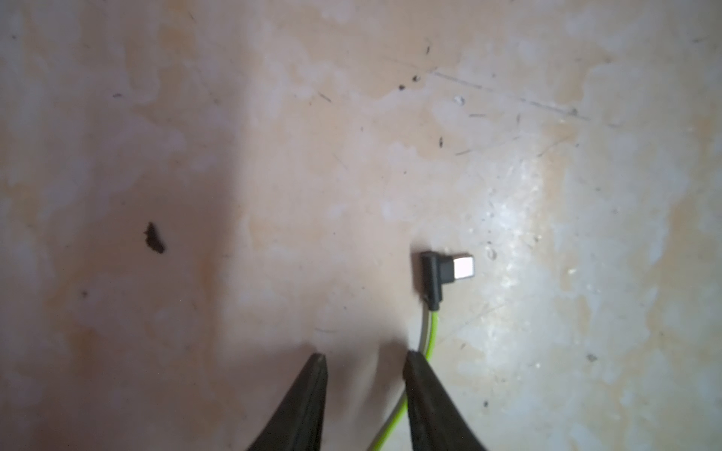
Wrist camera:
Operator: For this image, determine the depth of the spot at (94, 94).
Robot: 9.3 cm
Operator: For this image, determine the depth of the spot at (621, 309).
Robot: 9.7 cm
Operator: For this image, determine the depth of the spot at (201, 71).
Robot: 9.1 cm
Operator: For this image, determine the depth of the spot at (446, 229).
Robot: 9.5 cm
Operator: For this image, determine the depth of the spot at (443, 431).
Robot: 6.1 cm
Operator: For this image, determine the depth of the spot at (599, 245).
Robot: 9.5 cm
